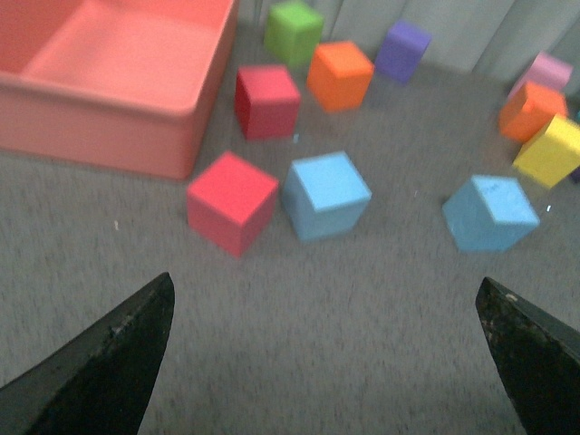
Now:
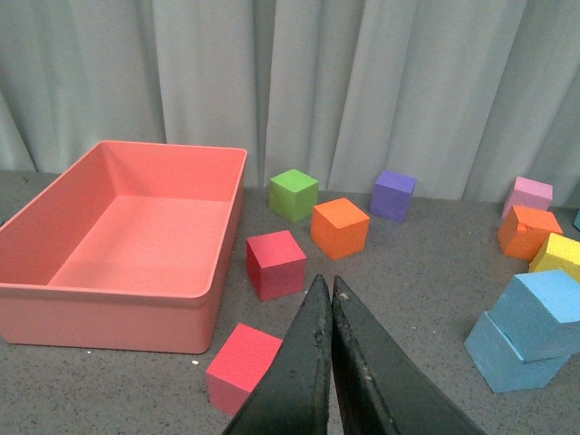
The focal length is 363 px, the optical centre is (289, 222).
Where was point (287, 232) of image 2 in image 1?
[282, 69]
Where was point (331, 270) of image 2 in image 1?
[323, 120]
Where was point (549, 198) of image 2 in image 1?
[565, 79]
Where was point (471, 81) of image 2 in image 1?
out of view
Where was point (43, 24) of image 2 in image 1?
out of view
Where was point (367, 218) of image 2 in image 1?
[370, 71]
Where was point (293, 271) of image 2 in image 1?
[284, 110]
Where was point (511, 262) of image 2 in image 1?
[505, 140]
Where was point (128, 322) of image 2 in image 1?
[103, 132]
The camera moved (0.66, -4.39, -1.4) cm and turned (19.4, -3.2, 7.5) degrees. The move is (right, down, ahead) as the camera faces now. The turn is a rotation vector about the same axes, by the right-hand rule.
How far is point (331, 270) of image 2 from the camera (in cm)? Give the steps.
Same point in image 1: (323, 120)
Lens distortion: small
Corrected for the turn = (323, 120) rotated by (-19.4, 3.2, -7.5) degrees = (337, 240)
Disparity in y = 240 - 270 = -30 px
Pixels from centre = 240 - 222 = 18 px
Depth = (focal length · move down - pixels from centre · move ahead) / disparity = (363 · (-4.39) - 18 · (-1.4)) / (-30) = (-1593.57 - (-25.2)) / (-30) = -1568.37 / (-30) = 52.3 cm
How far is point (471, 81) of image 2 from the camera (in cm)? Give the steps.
Same point in image 1: out of view, so can't triangulate
Depth ≈ 57.2 cm
